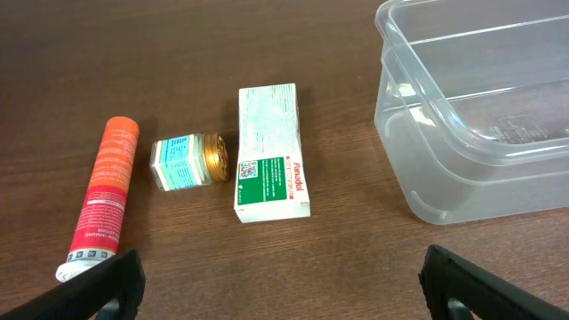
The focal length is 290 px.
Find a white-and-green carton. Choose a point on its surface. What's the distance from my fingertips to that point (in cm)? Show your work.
Where the fingertips would meet: pixel (283, 262), depth ≈ 9.5 cm
White-and-green carton: pixel (271, 191), depth ≈ 20.0 cm
Ahead = object depth - fingertip depth = 20.0 - 9.5 = 10.5 cm
Right of the fingertips ≈ -0.9 cm
Down from the fingertips ≈ -1.2 cm
Straight-line distance = sqrt(ahead^2 + right^2 + down^2) = sqrt(10.5^2 + (-0.9)^2 + (-1.2)^2) = 10.6 cm
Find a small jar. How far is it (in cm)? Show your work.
Location: (188, 158)
Opposite edges: (184, 136), (192, 187)
Apparent span = sqrt((192 - 184)^2 + (187 - 136)^2) = 52 px
Real span ≈ 4.0 cm
Depth = focal length * real span / apparent span = 290 * 4.0 / 52 = 22.3 cm
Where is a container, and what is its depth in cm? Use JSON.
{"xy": [473, 109], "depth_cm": 25.7}
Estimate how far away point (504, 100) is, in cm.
25.9
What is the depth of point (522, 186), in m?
0.17
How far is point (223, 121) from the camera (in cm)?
28.0
